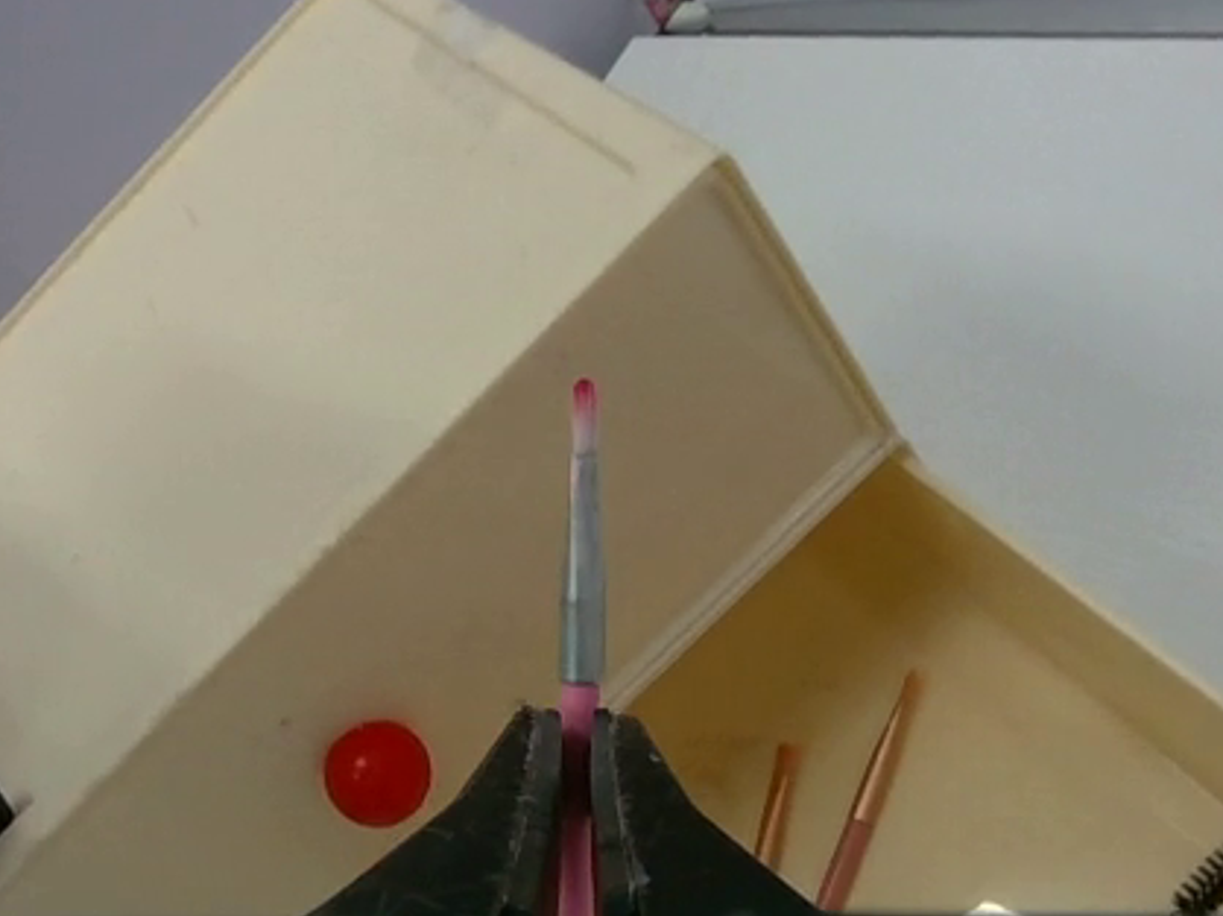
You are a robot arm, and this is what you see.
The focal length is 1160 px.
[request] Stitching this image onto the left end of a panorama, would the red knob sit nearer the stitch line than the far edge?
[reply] No
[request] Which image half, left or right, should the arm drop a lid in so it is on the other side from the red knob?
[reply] Right
